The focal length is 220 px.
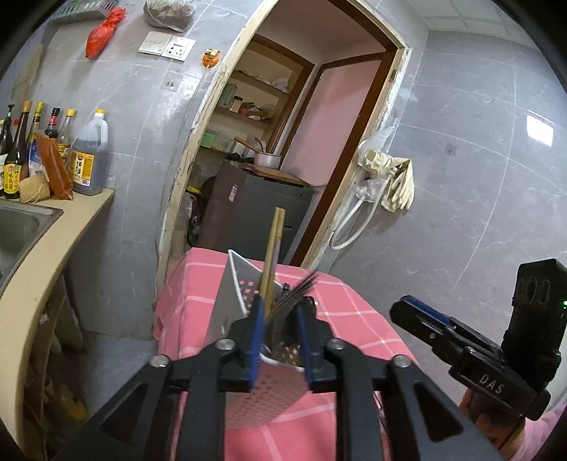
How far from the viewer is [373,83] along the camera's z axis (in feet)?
2.75

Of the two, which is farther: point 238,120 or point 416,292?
point 238,120

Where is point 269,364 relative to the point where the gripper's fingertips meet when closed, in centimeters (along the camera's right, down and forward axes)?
(-0.6, 3.0, -2.2)

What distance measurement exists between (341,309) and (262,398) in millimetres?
393

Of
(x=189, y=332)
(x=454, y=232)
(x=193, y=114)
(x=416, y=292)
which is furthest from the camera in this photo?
(x=416, y=292)

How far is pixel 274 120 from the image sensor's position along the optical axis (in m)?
1.88

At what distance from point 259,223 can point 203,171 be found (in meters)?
0.94

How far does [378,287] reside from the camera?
90.7 cm

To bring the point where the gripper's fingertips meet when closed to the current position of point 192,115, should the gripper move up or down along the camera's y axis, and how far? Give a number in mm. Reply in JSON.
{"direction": "up", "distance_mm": 450}

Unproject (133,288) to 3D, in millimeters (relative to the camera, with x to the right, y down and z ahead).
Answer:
(-611, 171, 746)

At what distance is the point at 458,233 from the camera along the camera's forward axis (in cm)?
62.1

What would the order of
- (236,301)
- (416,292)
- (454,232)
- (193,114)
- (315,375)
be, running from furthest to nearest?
(416,292) → (454,232) → (193,114) → (236,301) → (315,375)

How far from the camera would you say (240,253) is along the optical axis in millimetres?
1360

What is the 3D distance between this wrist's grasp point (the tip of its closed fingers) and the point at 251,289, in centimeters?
9.1

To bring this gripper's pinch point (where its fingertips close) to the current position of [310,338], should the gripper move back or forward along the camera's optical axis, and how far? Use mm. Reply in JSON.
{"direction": "back", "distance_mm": 46}

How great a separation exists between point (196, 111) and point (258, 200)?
70.4 centimetres

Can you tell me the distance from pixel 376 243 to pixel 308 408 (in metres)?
0.86

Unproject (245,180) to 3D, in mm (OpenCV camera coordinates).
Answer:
(-187, -357, 1129)

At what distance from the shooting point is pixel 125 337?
0.83 metres

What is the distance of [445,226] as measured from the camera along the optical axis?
2.203 feet

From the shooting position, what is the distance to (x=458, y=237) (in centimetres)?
62.1

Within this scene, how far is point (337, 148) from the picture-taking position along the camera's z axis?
1301 millimetres

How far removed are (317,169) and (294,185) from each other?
275 millimetres

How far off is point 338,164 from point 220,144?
47.81 inches

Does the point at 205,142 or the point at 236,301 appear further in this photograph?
the point at 205,142

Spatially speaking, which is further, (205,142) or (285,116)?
(285,116)

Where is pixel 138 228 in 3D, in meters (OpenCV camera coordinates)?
(-0.503, -0.067, 0.655)
